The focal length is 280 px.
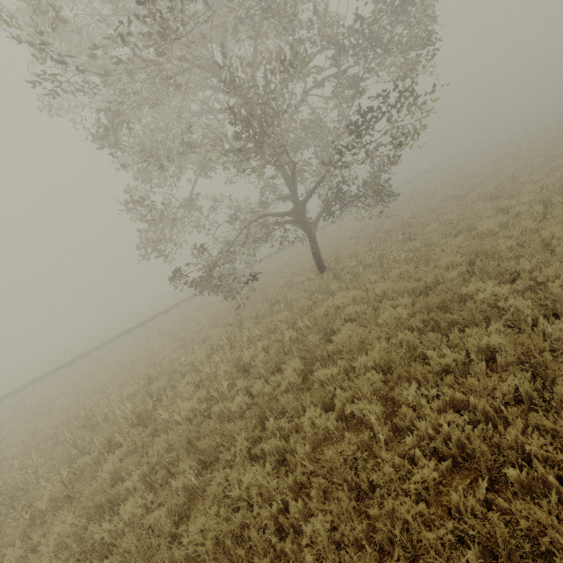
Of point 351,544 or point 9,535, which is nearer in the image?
point 351,544

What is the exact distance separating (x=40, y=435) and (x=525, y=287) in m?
14.9

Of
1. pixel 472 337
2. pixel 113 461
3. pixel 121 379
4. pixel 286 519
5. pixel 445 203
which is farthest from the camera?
pixel 445 203

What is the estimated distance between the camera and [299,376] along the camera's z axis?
6504 millimetres

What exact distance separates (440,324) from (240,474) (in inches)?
183

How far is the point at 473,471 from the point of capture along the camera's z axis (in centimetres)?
338

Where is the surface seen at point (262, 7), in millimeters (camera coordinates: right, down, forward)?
(-546, -7917, 8133)

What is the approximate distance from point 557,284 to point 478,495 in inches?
171

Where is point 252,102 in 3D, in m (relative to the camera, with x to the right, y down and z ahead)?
(-0.85, -5.16, 8.12)

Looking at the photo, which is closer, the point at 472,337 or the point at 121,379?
the point at 472,337

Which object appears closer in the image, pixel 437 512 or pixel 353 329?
pixel 437 512

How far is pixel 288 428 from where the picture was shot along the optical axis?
5.25 metres

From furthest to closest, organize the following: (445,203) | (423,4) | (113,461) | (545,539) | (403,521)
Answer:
1. (445,203)
2. (423,4)
3. (113,461)
4. (403,521)
5. (545,539)

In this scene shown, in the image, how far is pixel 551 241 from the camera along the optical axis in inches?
285

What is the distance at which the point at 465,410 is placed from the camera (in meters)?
4.13

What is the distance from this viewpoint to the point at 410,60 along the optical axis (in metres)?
10.7

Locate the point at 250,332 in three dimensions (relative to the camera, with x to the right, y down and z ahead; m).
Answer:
(-1.13, 1.83, 10.19)

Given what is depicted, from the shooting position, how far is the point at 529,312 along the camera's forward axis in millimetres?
4879

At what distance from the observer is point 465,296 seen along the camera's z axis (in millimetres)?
6453

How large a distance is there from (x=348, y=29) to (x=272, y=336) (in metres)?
10.2

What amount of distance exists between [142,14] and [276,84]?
7.27m

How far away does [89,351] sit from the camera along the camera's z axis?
22656mm

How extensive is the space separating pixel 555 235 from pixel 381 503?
7463 millimetres
